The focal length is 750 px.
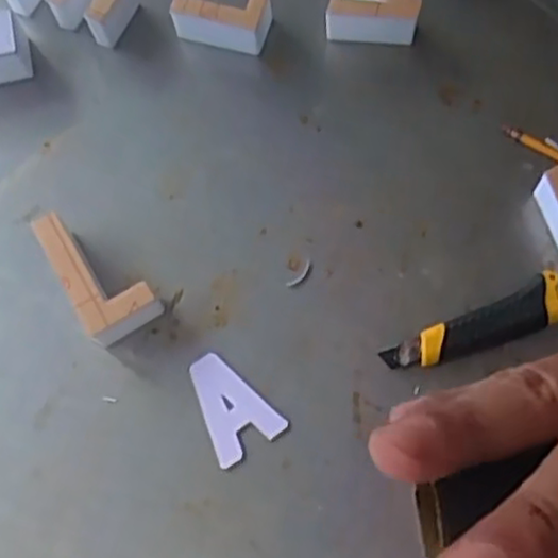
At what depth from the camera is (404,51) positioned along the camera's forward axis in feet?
2.32

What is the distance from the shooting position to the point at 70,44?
74.1 cm

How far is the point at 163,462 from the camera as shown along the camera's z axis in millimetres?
603

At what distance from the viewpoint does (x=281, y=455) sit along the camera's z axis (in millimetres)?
599

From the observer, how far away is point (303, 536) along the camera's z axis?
58.0 cm

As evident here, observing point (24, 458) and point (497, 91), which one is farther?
point (497, 91)

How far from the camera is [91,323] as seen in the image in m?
0.60

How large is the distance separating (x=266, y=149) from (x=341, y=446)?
0.27 m

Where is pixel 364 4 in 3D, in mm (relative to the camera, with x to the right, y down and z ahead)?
(79, -258, 674)

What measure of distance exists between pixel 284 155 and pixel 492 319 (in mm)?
235

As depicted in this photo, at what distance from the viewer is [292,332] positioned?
0.63 meters

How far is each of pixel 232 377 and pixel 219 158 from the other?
7.79 inches

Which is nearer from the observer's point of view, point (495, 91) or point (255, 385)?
point (255, 385)

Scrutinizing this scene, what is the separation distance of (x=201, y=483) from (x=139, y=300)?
145 mm

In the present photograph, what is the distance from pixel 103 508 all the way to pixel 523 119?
1.582 feet

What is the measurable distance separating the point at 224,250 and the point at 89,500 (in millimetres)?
215

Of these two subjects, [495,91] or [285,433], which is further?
[495,91]

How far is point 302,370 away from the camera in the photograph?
0.62 metres

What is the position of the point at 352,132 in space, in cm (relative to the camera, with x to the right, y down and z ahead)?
(6.8, -13.5, 67.8)

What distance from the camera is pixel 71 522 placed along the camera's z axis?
0.59 metres

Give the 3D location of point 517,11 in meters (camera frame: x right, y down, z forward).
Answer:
(0.241, -0.271, 0.714)
